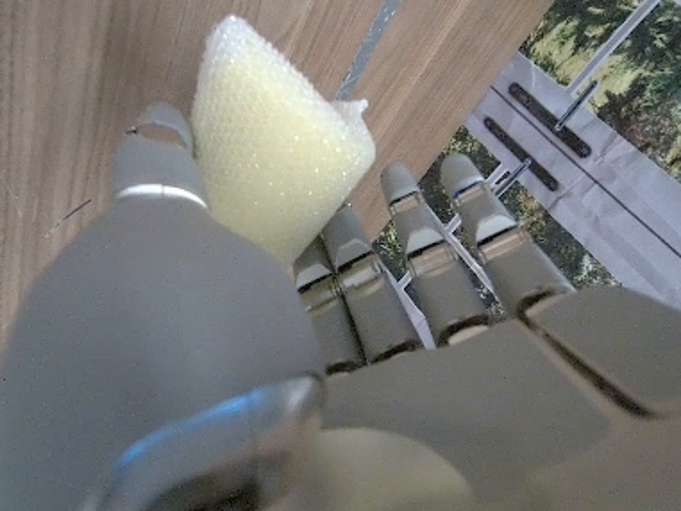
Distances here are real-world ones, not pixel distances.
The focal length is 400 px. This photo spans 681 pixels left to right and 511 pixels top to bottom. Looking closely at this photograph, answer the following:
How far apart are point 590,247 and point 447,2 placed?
11.56 inches

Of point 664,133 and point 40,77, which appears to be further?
point 664,133

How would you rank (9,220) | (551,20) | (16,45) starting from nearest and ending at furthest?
(16,45) < (9,220) < (551,20)

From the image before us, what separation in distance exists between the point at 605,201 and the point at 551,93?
0.129m

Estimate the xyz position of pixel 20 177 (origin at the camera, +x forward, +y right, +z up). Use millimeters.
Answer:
(223, -184, 41)

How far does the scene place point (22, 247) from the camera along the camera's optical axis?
25.5cm

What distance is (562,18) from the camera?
45.5 cm

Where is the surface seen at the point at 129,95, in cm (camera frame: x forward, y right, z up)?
(22.8, -12.4, 8.6)

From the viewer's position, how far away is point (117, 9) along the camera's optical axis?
193mm

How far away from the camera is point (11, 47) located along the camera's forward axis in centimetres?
17.8

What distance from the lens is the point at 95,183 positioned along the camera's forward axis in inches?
10.08

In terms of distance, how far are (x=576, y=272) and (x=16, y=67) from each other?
524mm

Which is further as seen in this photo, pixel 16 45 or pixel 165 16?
pixel 165 16

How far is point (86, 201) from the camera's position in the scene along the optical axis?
26.0 cm

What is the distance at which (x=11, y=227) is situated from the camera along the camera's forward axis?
24.1cm

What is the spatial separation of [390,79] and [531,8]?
20.0 cm

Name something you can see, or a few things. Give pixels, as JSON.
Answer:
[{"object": "sponge", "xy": [272, 140]}]

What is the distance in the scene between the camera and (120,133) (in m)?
0.241
